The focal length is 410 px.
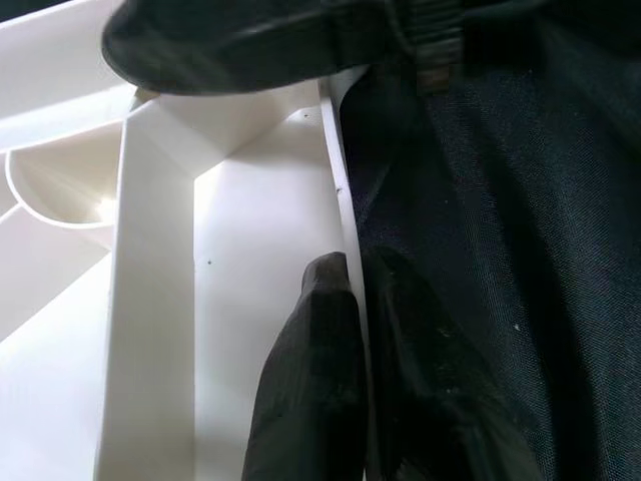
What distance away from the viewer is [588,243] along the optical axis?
10.0cm

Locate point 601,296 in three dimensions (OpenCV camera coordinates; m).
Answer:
(0.066, 0.013, 0.096)

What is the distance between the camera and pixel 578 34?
114 mm

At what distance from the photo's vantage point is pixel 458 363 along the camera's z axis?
5.8 cm

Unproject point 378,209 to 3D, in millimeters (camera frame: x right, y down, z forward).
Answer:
(15, -8, 113)

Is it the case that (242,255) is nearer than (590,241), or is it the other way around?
(590,241)

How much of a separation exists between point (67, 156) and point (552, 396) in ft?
0.490

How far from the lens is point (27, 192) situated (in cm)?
12.0

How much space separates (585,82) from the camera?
0.364ft

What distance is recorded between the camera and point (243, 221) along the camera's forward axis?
135 millimetres

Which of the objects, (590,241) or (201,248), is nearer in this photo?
(590,241)

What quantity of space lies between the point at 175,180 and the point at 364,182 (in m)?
0.062

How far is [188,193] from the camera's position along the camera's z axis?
13.9cm

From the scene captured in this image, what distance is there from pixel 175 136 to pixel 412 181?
0.222 feet

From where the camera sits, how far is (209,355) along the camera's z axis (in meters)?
0.120

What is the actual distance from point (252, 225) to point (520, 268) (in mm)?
80

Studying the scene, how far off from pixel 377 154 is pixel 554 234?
5.0 centimetres

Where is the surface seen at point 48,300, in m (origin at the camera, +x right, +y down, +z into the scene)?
(-0.078, 0.017, 0.115)

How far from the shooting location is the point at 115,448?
0.274 feet

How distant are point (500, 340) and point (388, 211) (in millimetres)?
43
